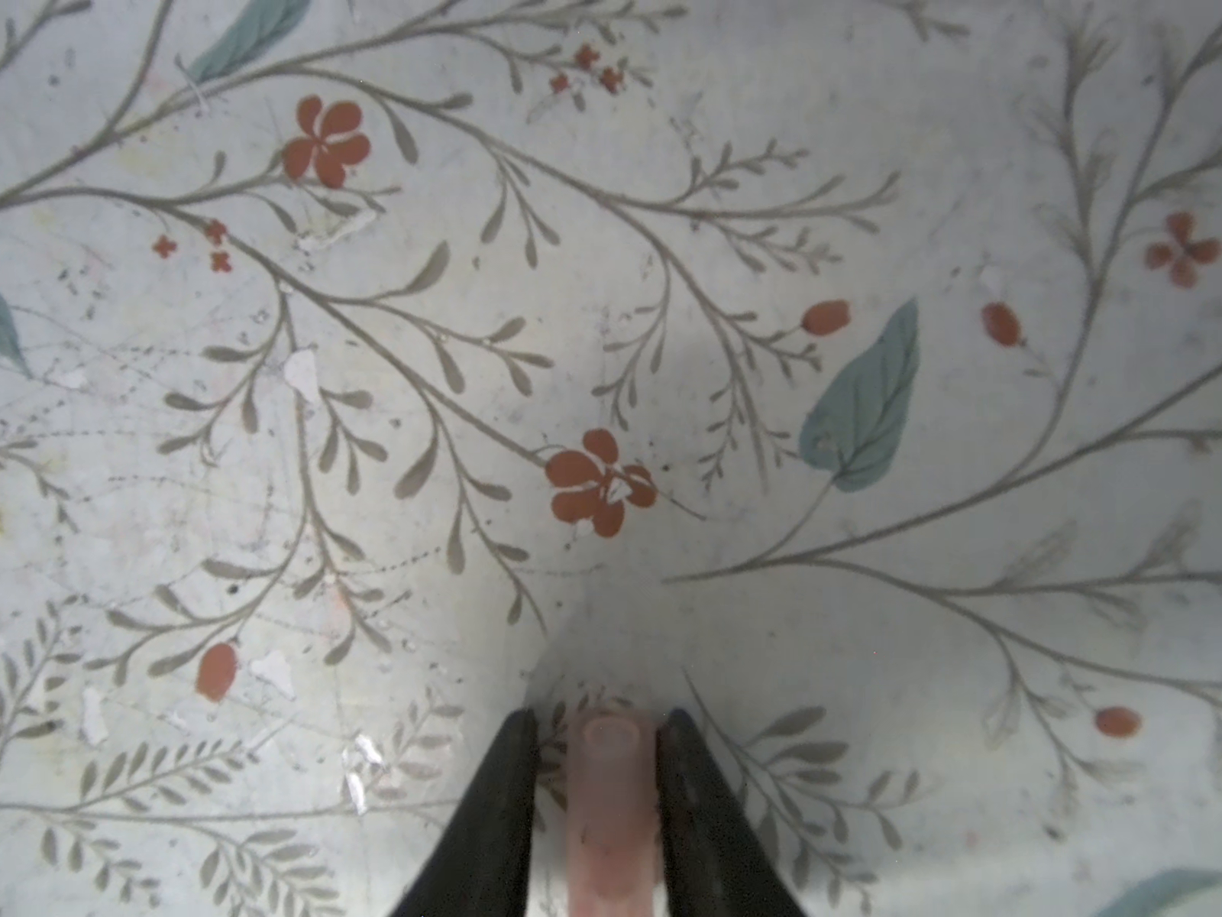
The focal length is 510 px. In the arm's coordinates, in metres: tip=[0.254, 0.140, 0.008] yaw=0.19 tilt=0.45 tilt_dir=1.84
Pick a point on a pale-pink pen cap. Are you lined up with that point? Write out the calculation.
Pale-pink pen cap: at (612, 811)
Going straight down, the gripper lands at: (594, 735)
Gap right in the picture ≈ 0.004 m
Gap up in the picture ≈ -0.013 m
Picture right, in the arm's axes = (cos(yaw), sin(yaw)) = (cos(0.19), sin(0.19)) = (0.982, 0.189)
Picture up, in the arm's axes = (-sin(yaw), cos(yaw)) = (-0.189, 0.982)
Move = gap right * picture right + gap up * picture up = 0.004 * (0.982, 0.189) + (-0.013) * (-0.189, 0.982) = (0.006, -0.012) m
Target = tip + move = (0.254, 0.140) + (0.006, -0.012) = (0.260, 0.128) m
Distance to move = sqrt(0.006^2 + (-0.012)^2) = 0.013 m
Lined up (within 0.02 m)? 0.013 < 0.02, so yes
